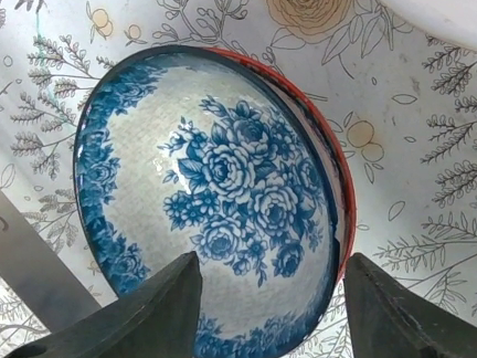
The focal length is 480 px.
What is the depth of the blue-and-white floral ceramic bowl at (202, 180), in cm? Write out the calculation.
Real size ≈ 11.4 cm
Edges: (86, 104), (329, 299)
Size in pixels = √((329 - 86)² + (299 - 104)²) = 312 px
Depth = focal length · real size / size in pixels = 480 · 11.4 / 312 = 17.5 cm
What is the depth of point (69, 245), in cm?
29.7
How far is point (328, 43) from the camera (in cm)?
20.5
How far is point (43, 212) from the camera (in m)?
0.295
